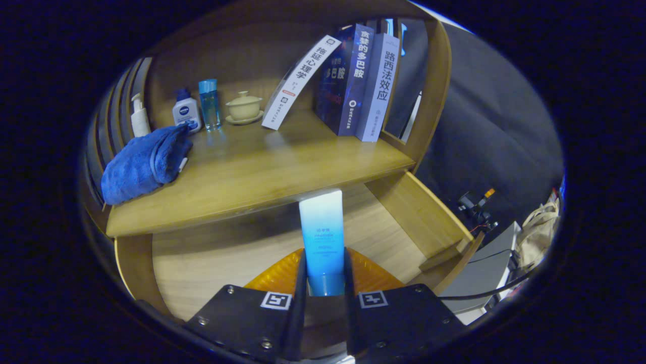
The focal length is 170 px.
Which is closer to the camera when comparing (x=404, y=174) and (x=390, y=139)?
(x=404, y=174)

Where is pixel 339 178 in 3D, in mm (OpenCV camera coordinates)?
(15, -13, 189)

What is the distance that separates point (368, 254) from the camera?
233 mm

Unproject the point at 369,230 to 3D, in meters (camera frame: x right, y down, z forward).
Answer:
(0.074, 0.082, 0.269)

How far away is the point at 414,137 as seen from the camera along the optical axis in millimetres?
230

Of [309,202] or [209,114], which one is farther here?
[209,114]

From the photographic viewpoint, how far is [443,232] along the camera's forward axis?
0.192 m

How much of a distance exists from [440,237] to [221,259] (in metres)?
0.339

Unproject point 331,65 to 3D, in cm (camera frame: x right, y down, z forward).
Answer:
(0.8, -28.3, 23.9)

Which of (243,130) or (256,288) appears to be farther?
(243,130)

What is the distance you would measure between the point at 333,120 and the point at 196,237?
1.153 feet

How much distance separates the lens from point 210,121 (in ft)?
0.871

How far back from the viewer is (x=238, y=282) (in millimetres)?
173

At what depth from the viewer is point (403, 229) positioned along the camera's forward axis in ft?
0.894

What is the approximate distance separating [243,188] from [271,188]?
0.101 ft

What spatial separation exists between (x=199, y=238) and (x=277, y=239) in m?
0.148

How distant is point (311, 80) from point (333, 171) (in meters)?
0.349

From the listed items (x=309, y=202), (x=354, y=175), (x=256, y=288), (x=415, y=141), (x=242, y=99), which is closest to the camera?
(x=256, y=288)

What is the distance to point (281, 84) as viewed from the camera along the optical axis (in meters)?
0.264

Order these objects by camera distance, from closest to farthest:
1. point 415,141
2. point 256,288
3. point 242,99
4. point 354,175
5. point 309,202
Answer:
point 256,288
point 309,202
point 354,175
point 415,141
point 242,99

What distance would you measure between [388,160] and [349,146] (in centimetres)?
6.7

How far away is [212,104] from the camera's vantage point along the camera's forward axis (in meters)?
0.238

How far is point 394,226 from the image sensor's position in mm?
279
